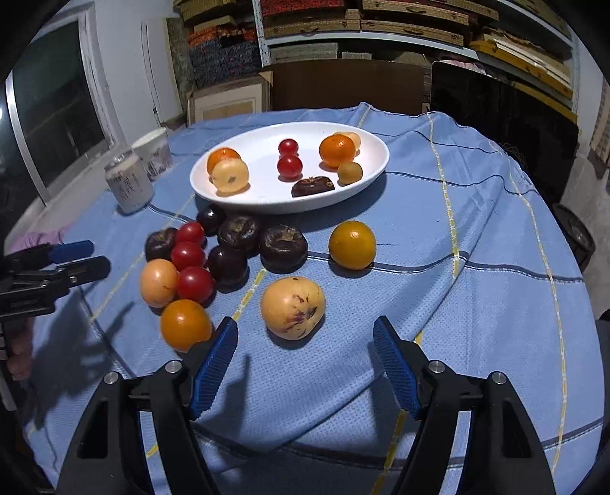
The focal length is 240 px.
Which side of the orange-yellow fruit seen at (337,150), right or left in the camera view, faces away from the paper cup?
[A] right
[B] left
[A] right
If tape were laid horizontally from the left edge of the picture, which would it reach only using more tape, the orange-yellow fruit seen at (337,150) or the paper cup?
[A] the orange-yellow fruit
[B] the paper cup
[A] the orange-yellow fruit
